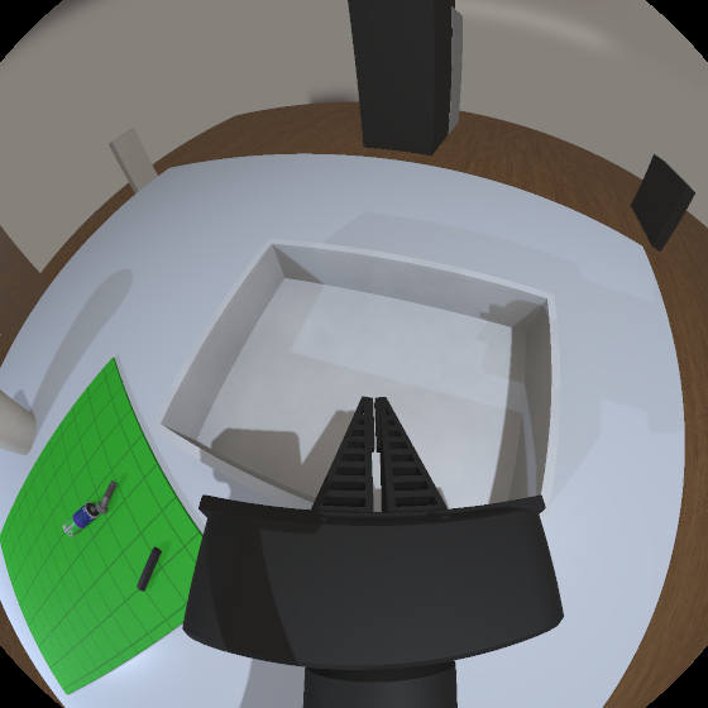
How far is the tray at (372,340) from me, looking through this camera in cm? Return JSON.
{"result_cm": 19.6}
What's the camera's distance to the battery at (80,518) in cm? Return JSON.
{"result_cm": 12.5}
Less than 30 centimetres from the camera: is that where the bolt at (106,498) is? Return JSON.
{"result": true}
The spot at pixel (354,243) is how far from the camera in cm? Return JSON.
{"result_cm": 25.5}
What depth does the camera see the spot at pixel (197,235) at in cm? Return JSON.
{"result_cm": 30.1}
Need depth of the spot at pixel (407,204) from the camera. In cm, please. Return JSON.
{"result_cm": 28.4}
